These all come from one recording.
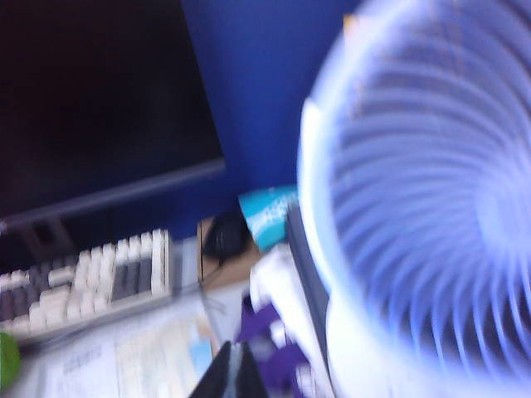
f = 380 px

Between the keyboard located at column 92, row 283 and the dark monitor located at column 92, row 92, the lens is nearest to the dark monitor.
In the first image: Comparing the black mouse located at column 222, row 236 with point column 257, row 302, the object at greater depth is the black mouse located at column 222, row 236.
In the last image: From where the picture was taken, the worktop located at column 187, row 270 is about sixty centimetres away.
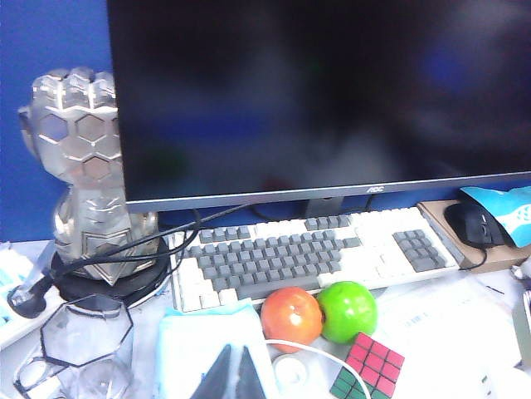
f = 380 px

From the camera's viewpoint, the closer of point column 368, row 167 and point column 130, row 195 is point column 130, row 195.
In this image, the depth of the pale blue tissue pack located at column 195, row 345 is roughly forty-two centimetres.
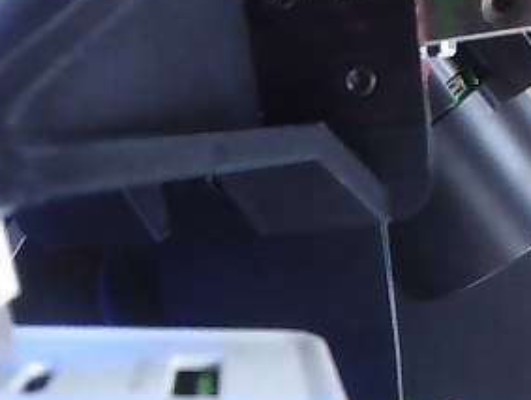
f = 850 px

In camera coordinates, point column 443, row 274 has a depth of twenty-four centimetres.
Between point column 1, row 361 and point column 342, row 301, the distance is nine centimetres.
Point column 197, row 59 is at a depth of twelve centimetres.
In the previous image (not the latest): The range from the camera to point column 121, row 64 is thirty centimetres.
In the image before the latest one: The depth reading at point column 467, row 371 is forty-eight centimetres.
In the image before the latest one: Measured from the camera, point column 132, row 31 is twenty-nine centimetres away.
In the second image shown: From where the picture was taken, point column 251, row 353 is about forty-two centimetres away.
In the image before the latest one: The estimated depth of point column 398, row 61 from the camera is thirty-eight centimetres.
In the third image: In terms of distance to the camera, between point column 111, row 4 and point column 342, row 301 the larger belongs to point column 342, row 301.
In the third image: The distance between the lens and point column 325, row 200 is thirteen centimetres.
